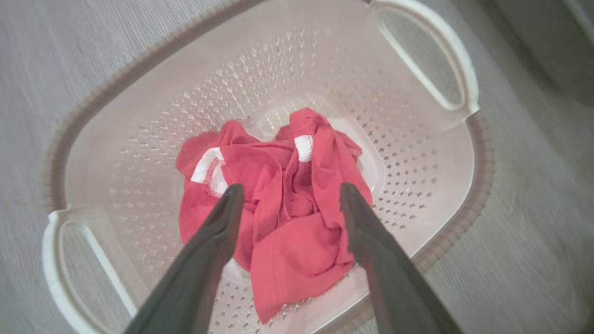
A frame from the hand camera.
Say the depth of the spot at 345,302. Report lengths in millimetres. It's 189 millimetres away.
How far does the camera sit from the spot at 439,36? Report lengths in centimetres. Approximately 14.4 centimetres.
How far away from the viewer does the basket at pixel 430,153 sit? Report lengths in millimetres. About 214 millimetres.
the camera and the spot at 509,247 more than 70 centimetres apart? no
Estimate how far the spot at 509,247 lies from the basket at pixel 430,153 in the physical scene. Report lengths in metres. 0.235 metres or so.
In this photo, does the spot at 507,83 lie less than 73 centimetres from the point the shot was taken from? yes
